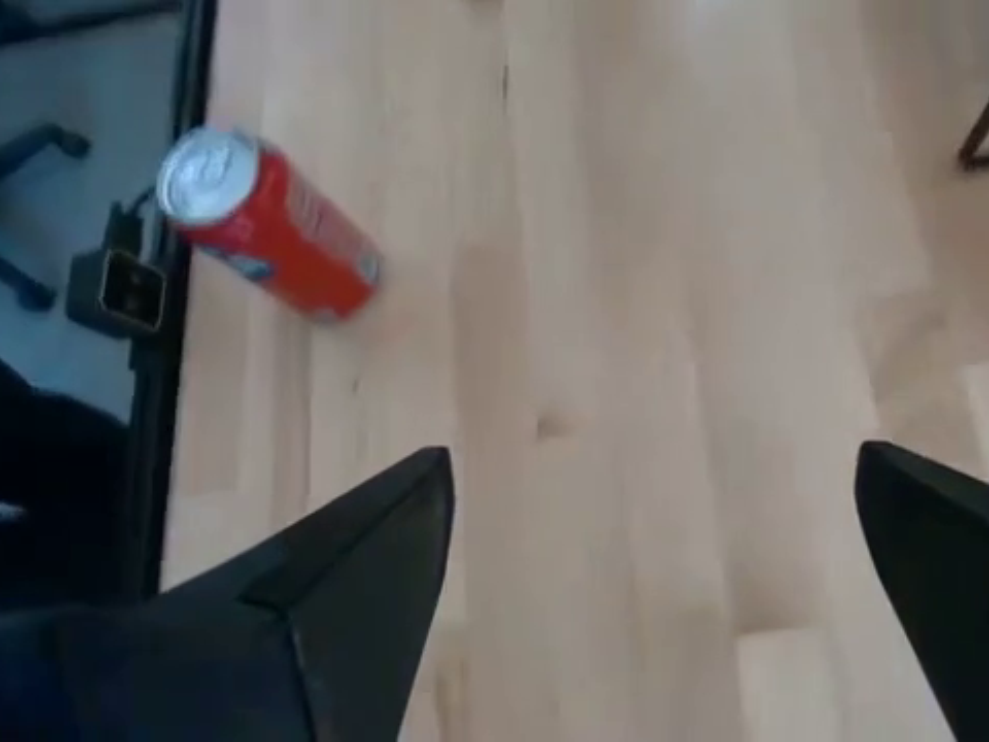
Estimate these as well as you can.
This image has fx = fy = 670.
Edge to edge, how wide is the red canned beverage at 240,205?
5.7 centimetres wide.
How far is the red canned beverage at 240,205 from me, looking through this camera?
The camera is 31.4 centimetres from the red canned beverage at 240,205.
